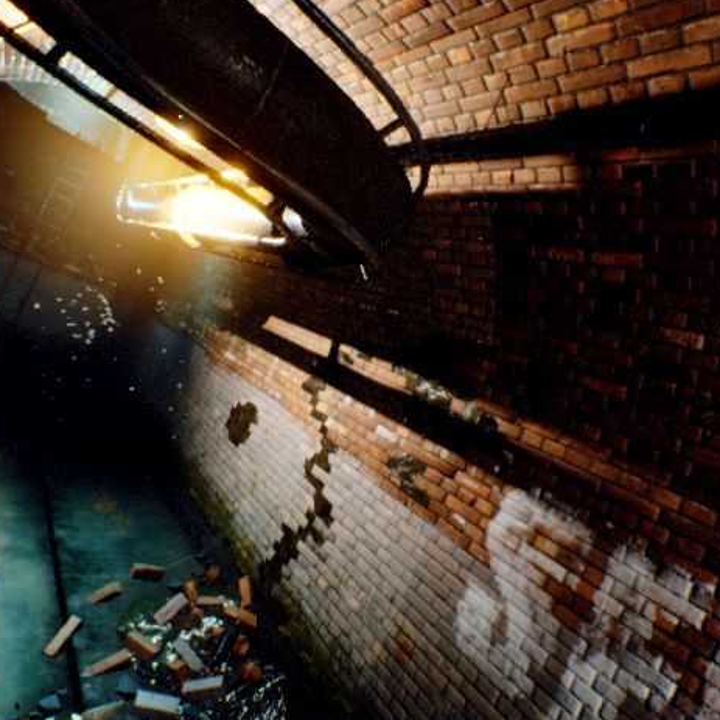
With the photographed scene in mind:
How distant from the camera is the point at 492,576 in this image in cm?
332

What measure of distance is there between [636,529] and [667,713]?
81 centimetres

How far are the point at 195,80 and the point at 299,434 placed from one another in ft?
13.5

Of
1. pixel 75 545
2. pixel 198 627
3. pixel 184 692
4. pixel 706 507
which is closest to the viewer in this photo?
pixel 706 507

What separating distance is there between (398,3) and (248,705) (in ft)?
15.5

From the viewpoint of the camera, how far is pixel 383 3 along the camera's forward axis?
7.68 feet

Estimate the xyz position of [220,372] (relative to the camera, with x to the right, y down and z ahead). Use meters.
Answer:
(-2.02, 0.17, 7.00)

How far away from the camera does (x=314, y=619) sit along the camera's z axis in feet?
14.0

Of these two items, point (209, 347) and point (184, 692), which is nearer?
point (184, 692)

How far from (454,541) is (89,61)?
3391 mm

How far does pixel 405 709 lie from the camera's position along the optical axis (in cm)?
345

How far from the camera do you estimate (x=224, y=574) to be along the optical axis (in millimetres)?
5162

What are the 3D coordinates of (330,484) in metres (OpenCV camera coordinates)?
(-0.29, 1.14, 4.64)

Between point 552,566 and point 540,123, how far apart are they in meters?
2.44

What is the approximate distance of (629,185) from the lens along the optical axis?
2.49m

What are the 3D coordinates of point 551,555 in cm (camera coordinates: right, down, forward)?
(112, 116, 309)

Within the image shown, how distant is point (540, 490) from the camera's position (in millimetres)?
3233

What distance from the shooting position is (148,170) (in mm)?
6739

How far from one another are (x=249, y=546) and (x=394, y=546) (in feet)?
6.47

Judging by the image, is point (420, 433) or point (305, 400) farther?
point (305, 400)

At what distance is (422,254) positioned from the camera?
3936 mm

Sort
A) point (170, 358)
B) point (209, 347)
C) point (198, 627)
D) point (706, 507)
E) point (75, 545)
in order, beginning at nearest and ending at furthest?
point (706, 507) → point (198, 627) → point (75, 545) → point (209, 347) → point (170, 358)

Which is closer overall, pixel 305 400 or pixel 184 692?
pixel 184 692
